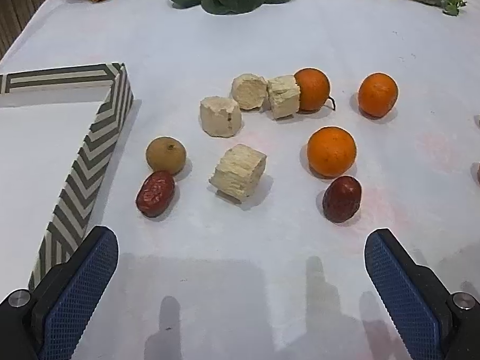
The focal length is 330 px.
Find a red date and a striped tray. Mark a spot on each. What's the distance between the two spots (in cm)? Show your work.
Red date: at (155, 194), depth ≈ 18.1 cm
Striped tray: at (70, 218), depth ≈ 15.8 cm
Gap across the image ≈ 4.6 cm
Depth gap = 18.1 - 15.8 = 2.3 cm
Distance = √(gap across the image² + depth gap²) = √(4.6² + 2.3²) = 5.1 cm
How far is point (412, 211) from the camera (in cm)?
18.5
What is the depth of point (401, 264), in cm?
8.8
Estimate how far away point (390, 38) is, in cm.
33.5
